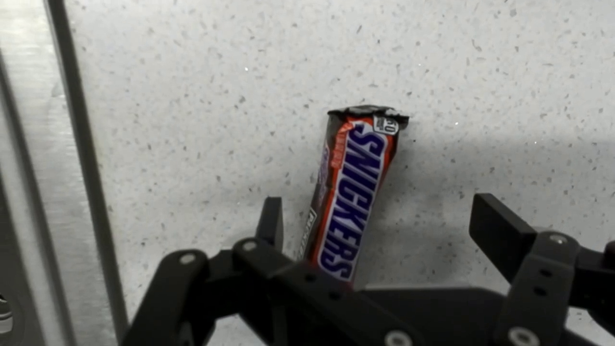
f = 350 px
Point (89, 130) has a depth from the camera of seventeen centimetres.
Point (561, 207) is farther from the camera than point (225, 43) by three centimetres.
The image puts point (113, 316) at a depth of nineteen centimetres.
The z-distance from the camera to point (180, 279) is ten centimetres.
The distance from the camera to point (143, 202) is eighteen centimetres.
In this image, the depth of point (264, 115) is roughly seventeen centimetres.
